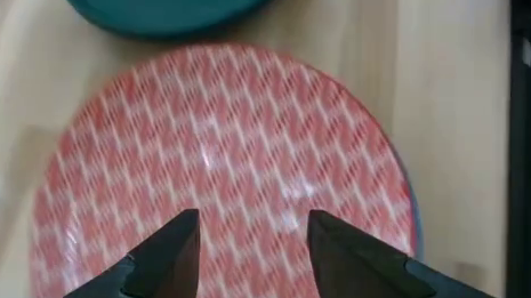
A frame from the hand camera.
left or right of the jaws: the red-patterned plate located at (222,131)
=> Left.
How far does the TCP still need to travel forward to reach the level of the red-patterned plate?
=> Roughly 117 mm.
